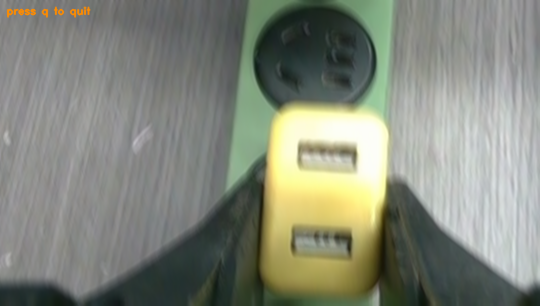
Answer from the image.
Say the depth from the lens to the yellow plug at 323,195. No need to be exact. Roughly 123 mm.
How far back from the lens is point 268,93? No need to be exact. Roughly 173 mm.
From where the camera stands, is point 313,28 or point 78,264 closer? Point 313,28.
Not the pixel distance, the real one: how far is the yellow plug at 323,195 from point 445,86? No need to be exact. Roughly 112 mm.
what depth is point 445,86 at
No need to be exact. Roughly 215 mm.
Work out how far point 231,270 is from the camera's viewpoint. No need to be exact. Roughly 91 mm.
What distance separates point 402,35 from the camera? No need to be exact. Roughly 222 mm.
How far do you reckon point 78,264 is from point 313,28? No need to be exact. Roughly 115 mm.
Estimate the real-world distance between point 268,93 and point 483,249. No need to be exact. Roughly 93 mm.
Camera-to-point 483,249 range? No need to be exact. Roughly 198 mm.
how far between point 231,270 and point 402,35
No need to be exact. Roughly 157 mm.
